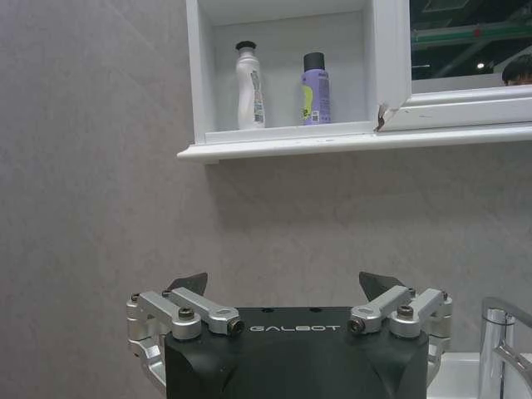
* **the white bottle length estimate (millimetres):** 112
* **estimated width of the white bottle (millimetres):** 28
* **viewer distance to the white bottle (millimetres):** 395
